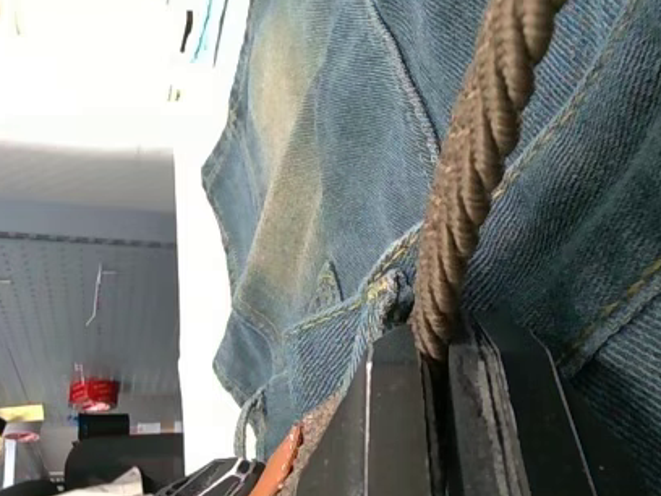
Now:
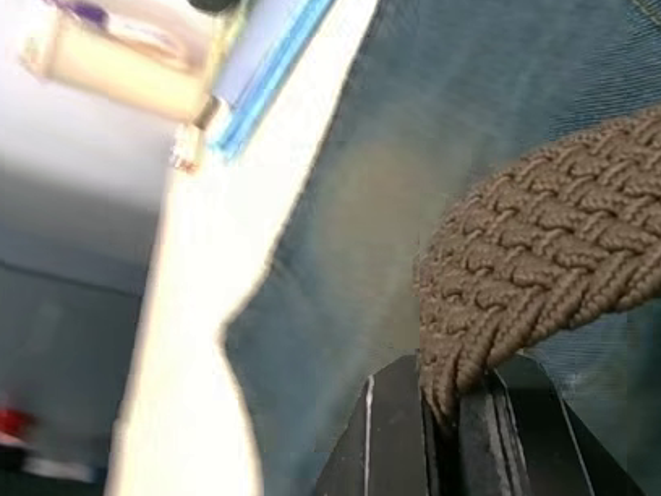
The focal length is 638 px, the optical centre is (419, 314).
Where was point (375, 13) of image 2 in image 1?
out of view
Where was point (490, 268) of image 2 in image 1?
moved
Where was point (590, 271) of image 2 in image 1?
moved
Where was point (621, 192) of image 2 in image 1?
moved
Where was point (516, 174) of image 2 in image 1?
moved
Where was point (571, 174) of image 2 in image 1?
moved
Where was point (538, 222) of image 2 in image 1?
moved
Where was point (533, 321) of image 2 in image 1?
moved
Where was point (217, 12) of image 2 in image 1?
out of view
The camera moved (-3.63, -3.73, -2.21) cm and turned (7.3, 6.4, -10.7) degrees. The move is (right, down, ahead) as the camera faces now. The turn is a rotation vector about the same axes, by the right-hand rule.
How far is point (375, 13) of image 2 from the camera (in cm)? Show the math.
Match in image 1: out of view, so can't triangulate
Depth ~ 33.6 cm
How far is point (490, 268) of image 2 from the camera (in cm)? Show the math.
Match in image 1: it moved, so can't triangulate
Depth ~ 7.5 cm
